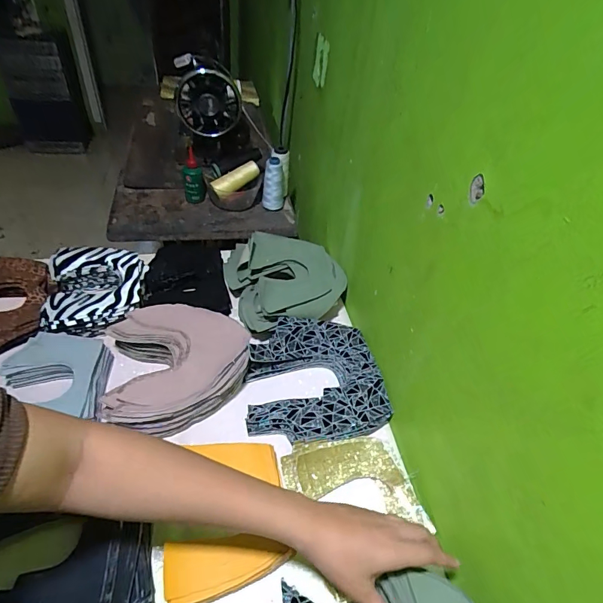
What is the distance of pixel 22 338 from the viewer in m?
0.567

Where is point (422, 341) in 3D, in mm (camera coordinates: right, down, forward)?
(135, 44, 450)

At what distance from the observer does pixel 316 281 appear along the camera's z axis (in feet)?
2.140

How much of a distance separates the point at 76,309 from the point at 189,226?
12.88 inches

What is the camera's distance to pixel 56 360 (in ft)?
1.750

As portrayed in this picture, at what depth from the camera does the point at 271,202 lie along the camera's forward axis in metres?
0.891

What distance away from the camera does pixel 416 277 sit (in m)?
0.459

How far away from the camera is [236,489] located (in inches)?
13.25

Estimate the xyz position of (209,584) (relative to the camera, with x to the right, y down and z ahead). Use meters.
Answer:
(-0.089, 0.274, 0.389)

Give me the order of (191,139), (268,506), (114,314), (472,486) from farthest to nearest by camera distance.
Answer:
(191,139)
(114,314)
(472,486)
(268,506)

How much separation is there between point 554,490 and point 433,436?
171mm

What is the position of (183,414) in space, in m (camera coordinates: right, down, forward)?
(-0.147, 0.140, 0.501)

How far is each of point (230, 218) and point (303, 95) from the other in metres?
0.336

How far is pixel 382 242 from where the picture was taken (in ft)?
1.807

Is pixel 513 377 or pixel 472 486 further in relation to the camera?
pixel 472 486

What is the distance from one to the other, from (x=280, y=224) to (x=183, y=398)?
1.608 feet

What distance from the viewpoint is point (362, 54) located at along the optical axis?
0.581 m

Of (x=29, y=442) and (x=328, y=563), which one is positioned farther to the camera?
(x=328, y=563)

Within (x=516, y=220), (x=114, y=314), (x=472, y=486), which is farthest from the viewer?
(x=114, y=314)

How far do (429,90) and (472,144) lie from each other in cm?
9.8

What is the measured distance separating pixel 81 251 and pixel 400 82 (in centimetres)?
53.3

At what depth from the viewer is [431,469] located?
455mm

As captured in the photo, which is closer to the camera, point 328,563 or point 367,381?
point 328,563
